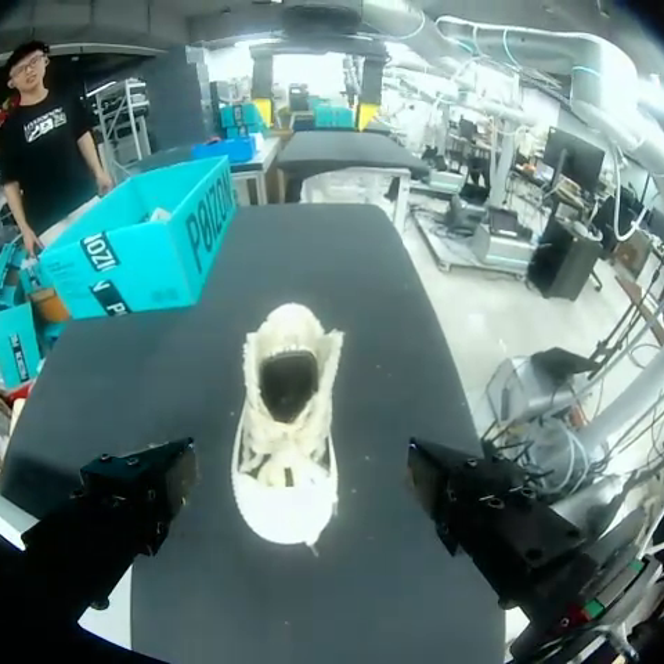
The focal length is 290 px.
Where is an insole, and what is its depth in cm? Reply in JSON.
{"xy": [288, 374], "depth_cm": 26.0}
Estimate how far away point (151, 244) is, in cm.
35.4
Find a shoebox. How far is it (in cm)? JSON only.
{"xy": [141, 249], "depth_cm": 35.7}
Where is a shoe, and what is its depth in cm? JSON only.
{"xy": [285, 476], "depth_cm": 21.3}
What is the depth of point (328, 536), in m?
0.229
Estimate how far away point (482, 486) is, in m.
0.060
